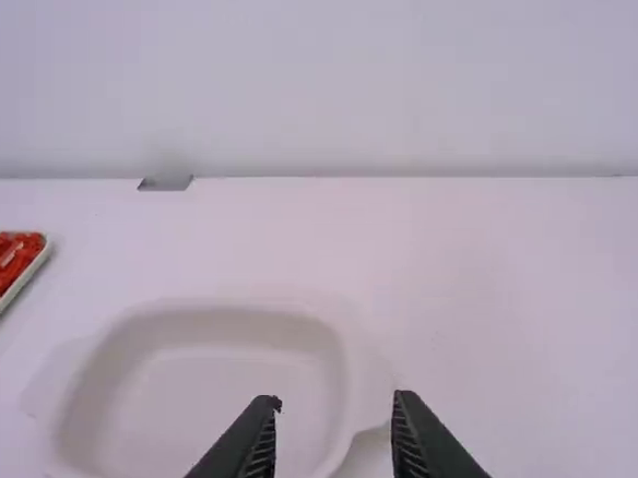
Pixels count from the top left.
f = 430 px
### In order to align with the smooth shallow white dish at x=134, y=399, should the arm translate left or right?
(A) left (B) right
(A) left

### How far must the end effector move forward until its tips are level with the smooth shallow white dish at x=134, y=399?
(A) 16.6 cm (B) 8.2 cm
(A) 16.6 cm

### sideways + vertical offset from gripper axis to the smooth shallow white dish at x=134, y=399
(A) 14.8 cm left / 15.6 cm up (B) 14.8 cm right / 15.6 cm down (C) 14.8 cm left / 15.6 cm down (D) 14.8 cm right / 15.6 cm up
(C) 14.8 cm left / 15.6 cm down

